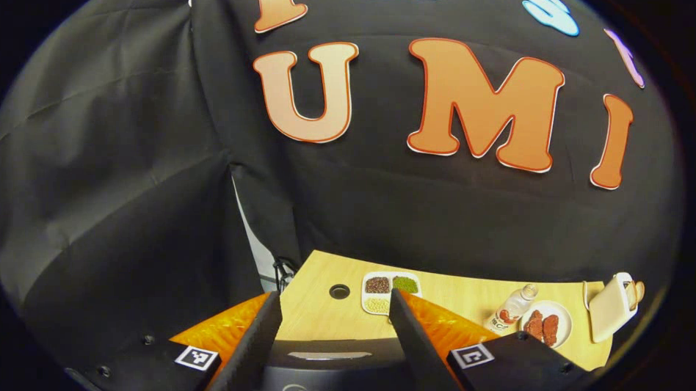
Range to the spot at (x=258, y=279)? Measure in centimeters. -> 109.4 cm
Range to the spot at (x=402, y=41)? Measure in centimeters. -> 40.5 cm
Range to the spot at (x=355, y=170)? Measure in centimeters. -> 64.3 cm
